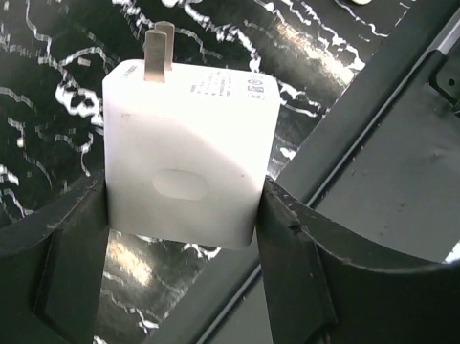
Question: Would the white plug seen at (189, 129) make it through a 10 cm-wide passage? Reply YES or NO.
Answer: YES

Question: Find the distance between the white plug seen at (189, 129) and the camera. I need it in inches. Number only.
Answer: 4.4

